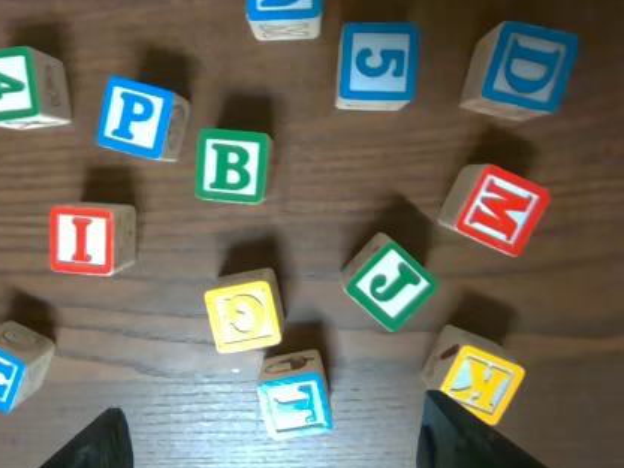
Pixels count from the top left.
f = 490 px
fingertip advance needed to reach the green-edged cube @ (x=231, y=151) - 13.7 cm
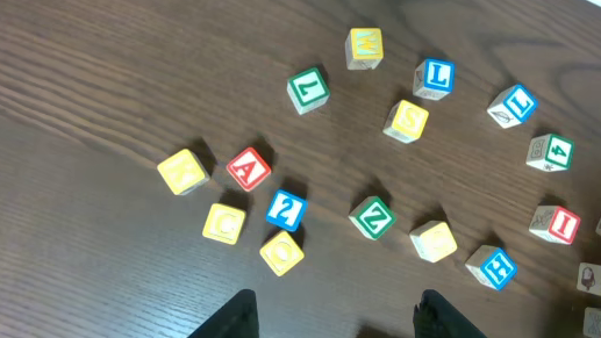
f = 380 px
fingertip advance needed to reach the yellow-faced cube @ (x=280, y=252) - 20.1 cm
